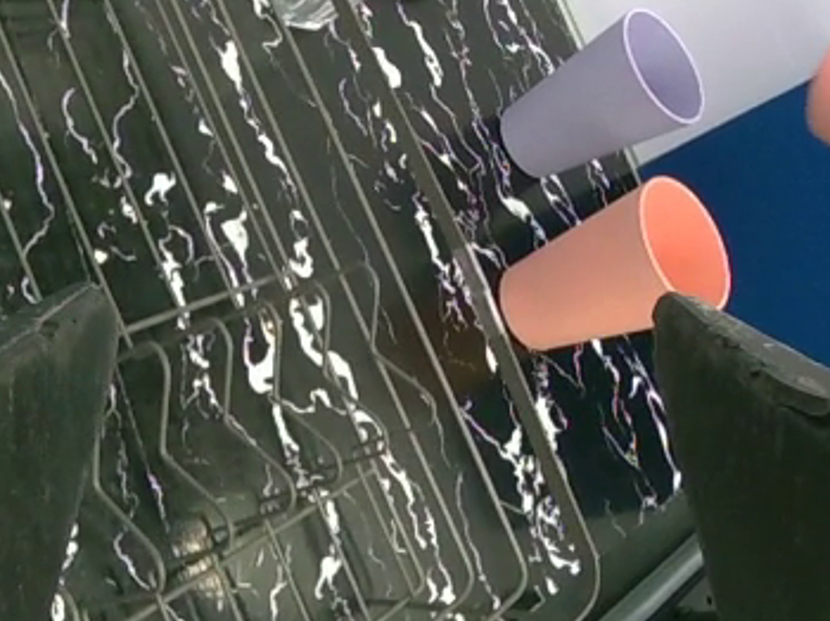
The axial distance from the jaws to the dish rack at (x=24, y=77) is twenty-five centimetres.
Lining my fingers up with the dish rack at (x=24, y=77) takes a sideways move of eighteen centimetres to the left.
